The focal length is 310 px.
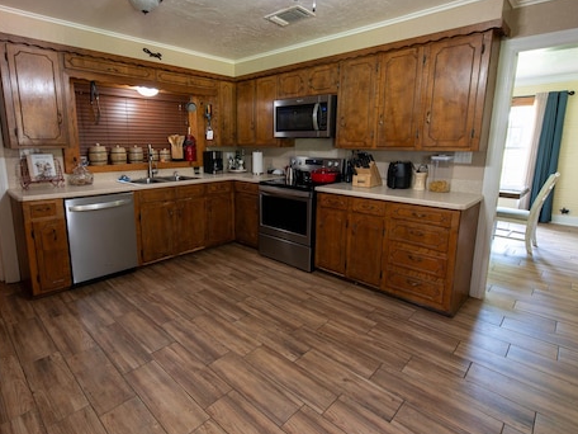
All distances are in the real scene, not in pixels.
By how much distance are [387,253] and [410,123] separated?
1205mm

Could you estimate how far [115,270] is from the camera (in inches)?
122

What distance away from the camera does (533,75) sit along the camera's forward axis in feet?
18.1

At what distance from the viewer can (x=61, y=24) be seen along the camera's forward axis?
2661 millimetres

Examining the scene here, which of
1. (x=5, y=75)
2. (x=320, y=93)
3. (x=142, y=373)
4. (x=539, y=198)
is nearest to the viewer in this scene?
(x=142, y=373)

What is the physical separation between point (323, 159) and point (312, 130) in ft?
1.56

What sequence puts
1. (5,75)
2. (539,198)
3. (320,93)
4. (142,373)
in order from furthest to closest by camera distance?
(539,198), (320,93), (5,75), (142,373)

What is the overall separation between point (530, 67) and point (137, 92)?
5.60 metres

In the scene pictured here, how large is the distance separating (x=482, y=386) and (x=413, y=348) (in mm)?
410

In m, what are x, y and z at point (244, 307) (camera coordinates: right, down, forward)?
(-0.41, 0.77, 2.72)

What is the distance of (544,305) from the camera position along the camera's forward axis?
10.2 feet

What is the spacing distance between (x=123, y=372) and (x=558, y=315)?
11.1 feet

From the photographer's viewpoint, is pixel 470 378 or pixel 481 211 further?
pixel 481 211

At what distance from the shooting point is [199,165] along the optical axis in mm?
4340

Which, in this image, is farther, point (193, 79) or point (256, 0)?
point (193, 79)

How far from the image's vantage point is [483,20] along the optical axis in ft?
8.33

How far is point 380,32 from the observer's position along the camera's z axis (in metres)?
3.06

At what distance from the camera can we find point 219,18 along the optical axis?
2788 mm

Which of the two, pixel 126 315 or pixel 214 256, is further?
pixel 214 256

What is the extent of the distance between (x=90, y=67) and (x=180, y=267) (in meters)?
2.28

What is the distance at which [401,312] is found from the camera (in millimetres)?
2807

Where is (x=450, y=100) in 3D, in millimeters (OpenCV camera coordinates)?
(1341, -994, 2770)

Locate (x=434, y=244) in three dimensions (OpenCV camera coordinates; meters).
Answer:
(1.15, 0.21, 2.72)
